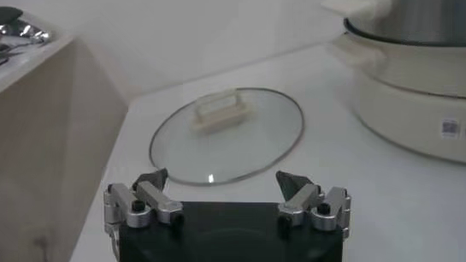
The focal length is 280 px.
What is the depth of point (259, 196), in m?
0.360
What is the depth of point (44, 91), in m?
0.732
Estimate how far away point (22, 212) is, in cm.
92.2
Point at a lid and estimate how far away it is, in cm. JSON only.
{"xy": [225, 137], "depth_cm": 48.5}
